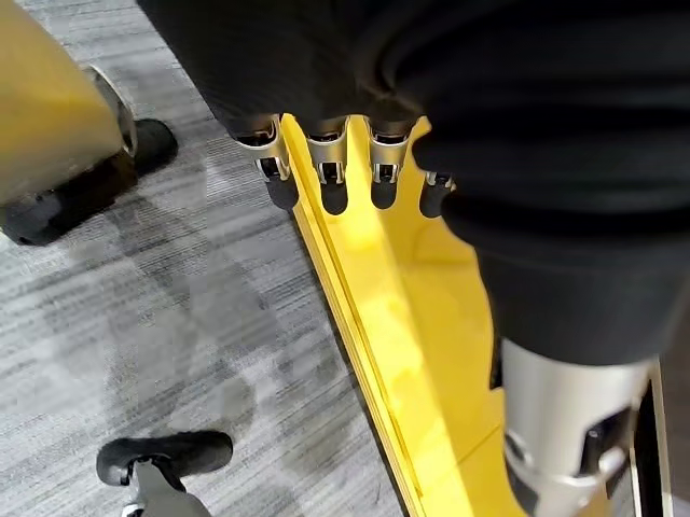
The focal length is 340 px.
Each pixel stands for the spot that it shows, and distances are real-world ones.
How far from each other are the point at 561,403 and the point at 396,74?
0.228ft

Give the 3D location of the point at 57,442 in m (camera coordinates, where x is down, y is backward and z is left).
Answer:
(0.243, -0.498, 0.436)

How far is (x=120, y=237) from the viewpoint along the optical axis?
1.733 ft

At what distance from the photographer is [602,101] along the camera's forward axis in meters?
0.043

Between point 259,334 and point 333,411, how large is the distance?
0.226 m

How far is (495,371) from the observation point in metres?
0.080

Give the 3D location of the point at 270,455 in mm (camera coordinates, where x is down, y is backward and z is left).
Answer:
(330, -630, 153)

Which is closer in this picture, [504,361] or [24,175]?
[504,361]

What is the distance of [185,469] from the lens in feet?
1.772

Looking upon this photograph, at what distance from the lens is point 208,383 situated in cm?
58.2

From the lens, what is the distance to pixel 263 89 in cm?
8.1

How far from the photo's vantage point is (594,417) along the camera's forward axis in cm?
6.4

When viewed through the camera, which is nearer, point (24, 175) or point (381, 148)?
point (381, 148)

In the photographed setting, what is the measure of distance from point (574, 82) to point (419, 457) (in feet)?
1.945

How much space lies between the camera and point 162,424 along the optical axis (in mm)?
554

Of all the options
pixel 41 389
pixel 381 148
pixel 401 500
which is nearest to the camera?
pixel 381 148

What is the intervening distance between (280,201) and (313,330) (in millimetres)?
511

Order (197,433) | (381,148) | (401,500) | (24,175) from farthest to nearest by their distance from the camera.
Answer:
(401,500), (197,433), (24,175), (381,148)

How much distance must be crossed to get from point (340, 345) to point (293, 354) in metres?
0.099

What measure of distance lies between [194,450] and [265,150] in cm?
57.9

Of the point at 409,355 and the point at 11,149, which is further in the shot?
the point at 409,355

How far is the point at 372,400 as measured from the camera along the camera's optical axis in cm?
52.2

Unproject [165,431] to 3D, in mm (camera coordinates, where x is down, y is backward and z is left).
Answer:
(252, -557, 307)
